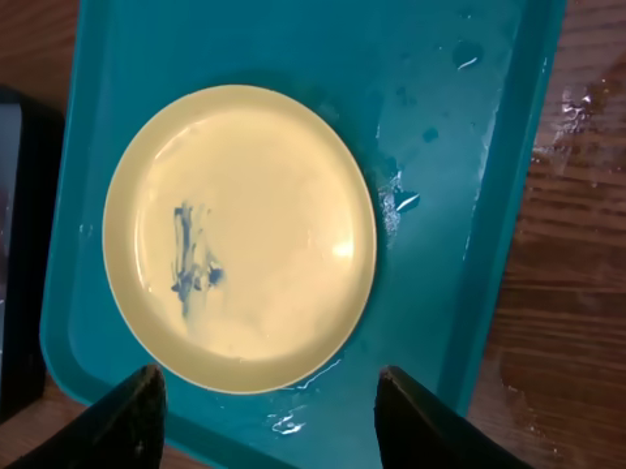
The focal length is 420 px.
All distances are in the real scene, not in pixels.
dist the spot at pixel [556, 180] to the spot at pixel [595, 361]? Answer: 3.5 inches
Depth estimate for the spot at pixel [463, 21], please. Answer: 8.9 inches
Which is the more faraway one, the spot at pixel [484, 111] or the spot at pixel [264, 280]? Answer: the spot at pixel [264, 280]
